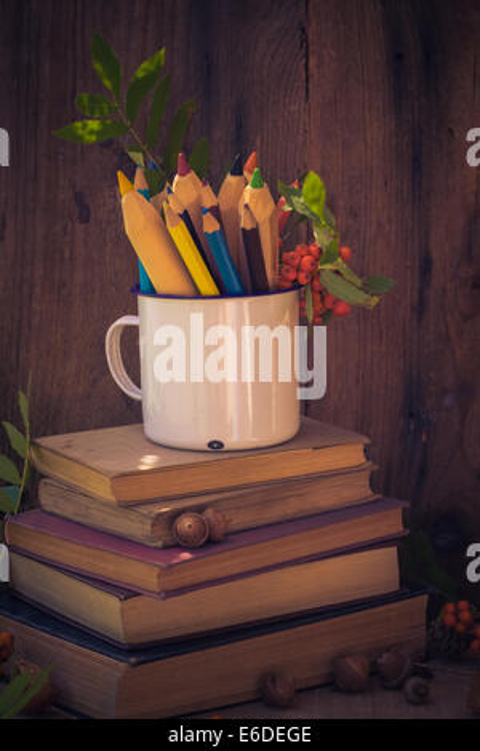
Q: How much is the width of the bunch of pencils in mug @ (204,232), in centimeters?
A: 8 cm
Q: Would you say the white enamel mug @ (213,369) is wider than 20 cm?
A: no
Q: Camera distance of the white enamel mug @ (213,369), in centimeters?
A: 85 cm
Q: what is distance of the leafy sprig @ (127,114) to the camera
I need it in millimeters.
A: 886 mm
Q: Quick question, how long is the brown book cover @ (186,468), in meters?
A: 0.18 m
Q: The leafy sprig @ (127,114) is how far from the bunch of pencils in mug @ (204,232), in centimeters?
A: 10 cm
